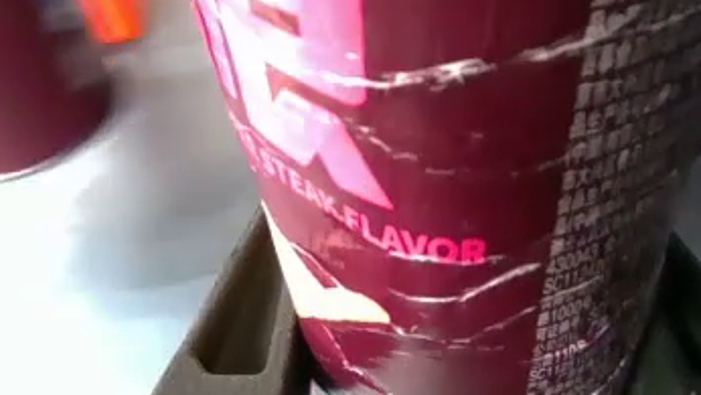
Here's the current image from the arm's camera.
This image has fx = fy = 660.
[request] Estimate the distance between the camera and pixel [187, 191]. Tell me briefly.
[reply] I'd say 27.3 cm.
[request] What's the camera's distance to pixel [398, 331]? Tell me briefly.
[reply] Estimated at 7.1 cm.
[request] From where this photo was taken, how far away is pixel [651, 393]? Tell me briefly.
[reply] It's about 8.6 cm away.
[request] Depth check: which is nearer the camera, pixel [199, 363] or pixel [140, 49]? Tell me briefly.
[reply] Pixel [199, 363], by the look of it.
[request] Depth to pixel [550, 381], please. Tell me briefly.
[reply] About 7.7 cm from the camera.
